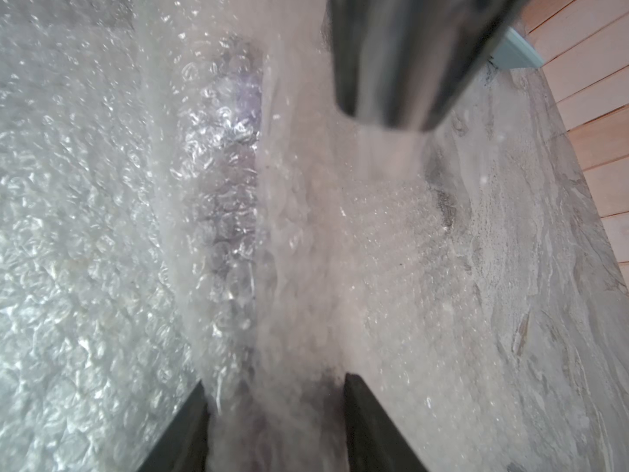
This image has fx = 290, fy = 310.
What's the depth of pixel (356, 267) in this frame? 7.6 in.
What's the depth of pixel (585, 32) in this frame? 19.5 in.
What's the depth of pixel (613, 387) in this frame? 13.2 in.
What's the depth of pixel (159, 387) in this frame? 4.7 in.
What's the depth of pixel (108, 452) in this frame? 4.1 in.
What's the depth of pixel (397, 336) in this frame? 7.8 in.
